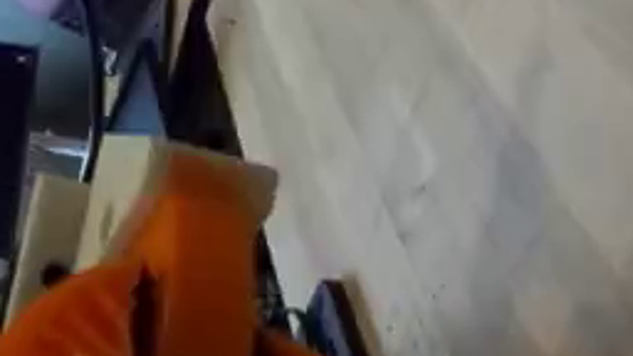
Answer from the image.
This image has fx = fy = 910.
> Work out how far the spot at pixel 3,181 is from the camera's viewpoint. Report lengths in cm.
192.8 cm
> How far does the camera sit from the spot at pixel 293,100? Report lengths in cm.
62.2 cm
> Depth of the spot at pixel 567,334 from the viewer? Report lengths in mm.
325 mm
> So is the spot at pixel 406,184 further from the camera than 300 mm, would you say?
Yes
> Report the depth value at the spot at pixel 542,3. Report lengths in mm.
370 mm
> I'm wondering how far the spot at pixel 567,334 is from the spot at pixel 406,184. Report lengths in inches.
5.6 in
